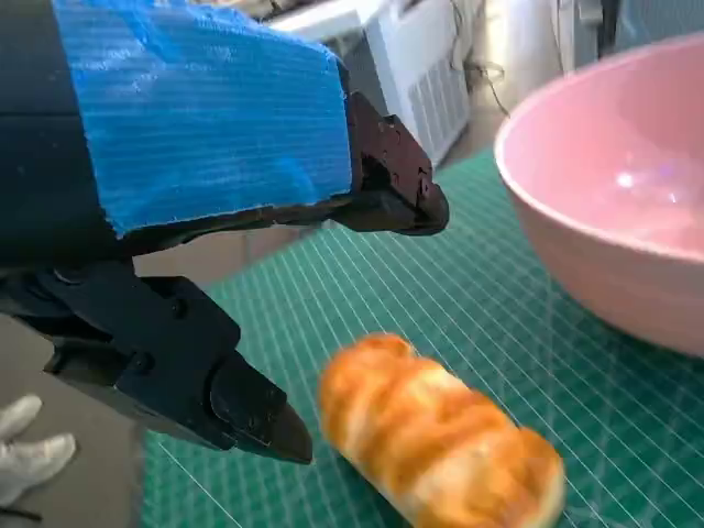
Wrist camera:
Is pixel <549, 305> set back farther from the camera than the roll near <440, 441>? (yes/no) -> yes
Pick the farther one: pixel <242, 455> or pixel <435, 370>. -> Pixel <242, 455>.
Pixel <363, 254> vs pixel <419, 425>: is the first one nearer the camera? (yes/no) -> no
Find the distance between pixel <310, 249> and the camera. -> Somewhere near 37.5 cm.
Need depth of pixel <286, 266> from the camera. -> It's roughly 36.7 cm from the lens.
